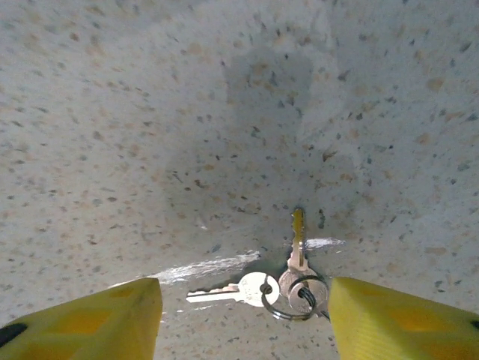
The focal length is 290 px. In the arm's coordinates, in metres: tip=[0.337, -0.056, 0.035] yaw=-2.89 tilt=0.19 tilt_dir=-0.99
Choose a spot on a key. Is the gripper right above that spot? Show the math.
Key: pixel (247, 292)
Spot straight below the gripper: (248, 253)
Gap right in the picture ≈ 0.000 m
Gap up in the picture ≈ -0.017 m
Picture right, in the arm's axes = (cos(yaw), sin(yaw)) = (cos(-2.89), sin(-2.89)) = (-0.969, -0.249)
Picture up, in the arm's axes = (-sin(yaw), cos(yaw)) = (0.249, -0.969)
Move = gap right * picture right + gap up * picture up = 0.000 * (-0.969, -0.249) + (-0.017) * (0.249, -0.969) = (-0.004, 0.016) m
New position = tip + move = (0.337, -0.056) + (-0.004, 0.016) = (0.333, -0.040) m
Length of the move = sqrt((-0.004)^2 + 0.016^2) = 0.016 m
Lined up (within 0.02 m)? 0.016 < 0.02, so yes
